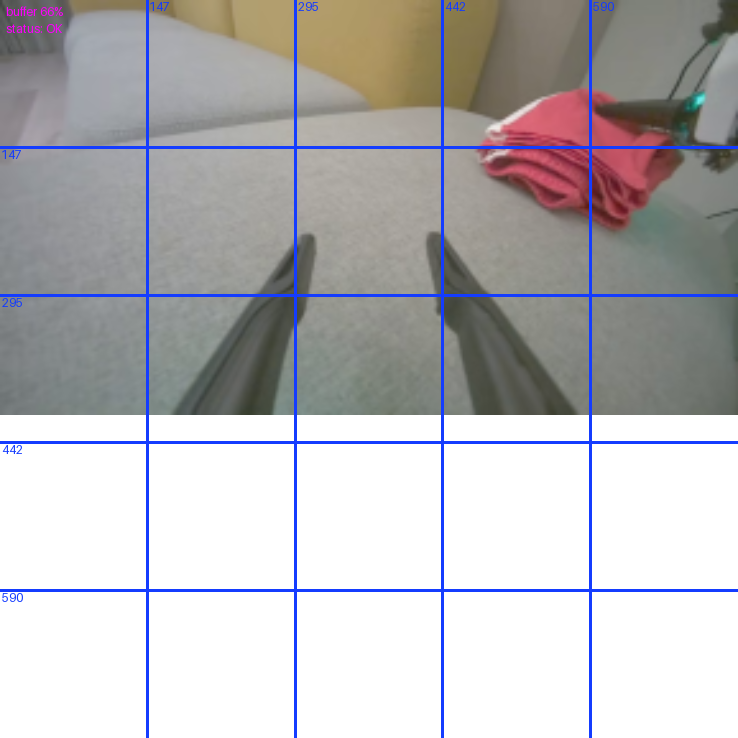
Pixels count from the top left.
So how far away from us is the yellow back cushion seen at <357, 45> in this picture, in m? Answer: 0.717
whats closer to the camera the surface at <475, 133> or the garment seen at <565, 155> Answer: garment seen at <565, 155>
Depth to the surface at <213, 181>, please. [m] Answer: 0.207
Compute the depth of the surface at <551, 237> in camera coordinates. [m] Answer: 0.214
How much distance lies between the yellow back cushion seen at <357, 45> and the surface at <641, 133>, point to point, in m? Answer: 0.650
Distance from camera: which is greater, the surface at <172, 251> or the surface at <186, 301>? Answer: surface at <172, 251>
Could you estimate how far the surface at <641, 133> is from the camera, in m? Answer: 0.269
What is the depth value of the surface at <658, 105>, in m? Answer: 0.248
